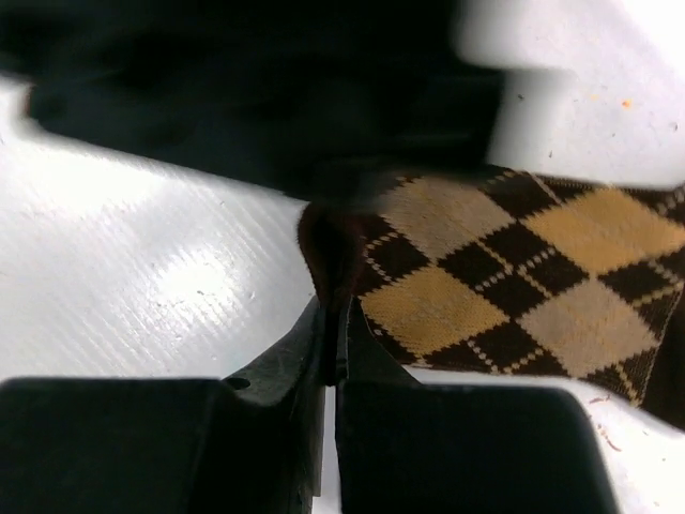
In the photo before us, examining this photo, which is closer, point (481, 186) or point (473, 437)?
point (473, 437)

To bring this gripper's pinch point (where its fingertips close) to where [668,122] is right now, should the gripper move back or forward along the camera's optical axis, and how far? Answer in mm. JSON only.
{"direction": "forward", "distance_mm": 20}

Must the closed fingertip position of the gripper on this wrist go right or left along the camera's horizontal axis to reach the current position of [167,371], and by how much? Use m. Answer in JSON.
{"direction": "left", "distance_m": 0.063}

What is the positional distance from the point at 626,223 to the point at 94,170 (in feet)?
0.663

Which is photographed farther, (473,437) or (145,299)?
(145,299)

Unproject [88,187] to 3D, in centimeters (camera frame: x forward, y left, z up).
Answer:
(15.5, 9.8, 2.5)

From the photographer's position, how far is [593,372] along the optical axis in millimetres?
158

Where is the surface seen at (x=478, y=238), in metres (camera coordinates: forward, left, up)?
(0.158, -0.048, 0.006)

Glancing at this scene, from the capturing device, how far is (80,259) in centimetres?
15.5

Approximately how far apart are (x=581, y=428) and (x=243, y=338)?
0.459 ft

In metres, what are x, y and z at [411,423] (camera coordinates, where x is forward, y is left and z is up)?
(0.032, -0.005, -0.013)

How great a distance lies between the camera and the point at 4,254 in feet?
0.503

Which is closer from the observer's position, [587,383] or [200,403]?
[200,403]

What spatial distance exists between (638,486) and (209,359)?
0.578 ft

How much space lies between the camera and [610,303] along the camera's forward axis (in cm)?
15.8

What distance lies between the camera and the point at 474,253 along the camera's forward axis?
15.8cm

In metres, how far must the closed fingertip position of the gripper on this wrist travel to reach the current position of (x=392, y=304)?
0.021

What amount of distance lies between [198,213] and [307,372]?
0.097 meters

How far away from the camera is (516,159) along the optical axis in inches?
6.50

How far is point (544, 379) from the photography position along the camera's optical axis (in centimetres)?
15.7

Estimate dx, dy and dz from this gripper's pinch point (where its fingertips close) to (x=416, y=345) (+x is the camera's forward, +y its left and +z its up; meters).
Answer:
(0.004, -0.029, -0.015)

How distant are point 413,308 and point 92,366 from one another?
121 mm

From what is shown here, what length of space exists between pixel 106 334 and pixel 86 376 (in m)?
0.017

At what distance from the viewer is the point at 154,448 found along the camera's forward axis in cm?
3.1

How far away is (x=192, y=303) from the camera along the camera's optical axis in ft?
0.515
